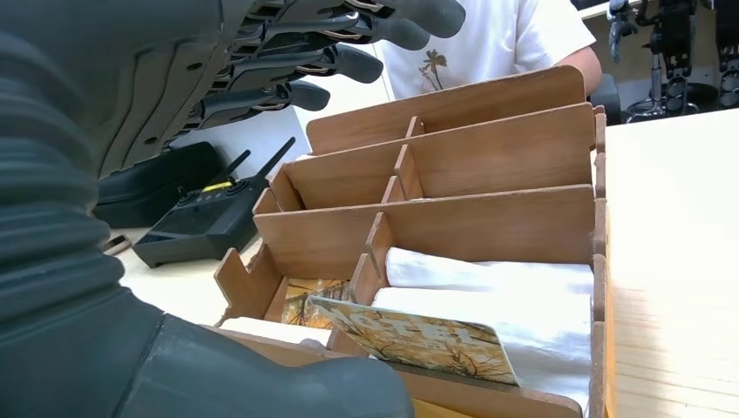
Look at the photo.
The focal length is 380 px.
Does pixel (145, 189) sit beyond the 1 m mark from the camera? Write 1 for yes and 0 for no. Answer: 0
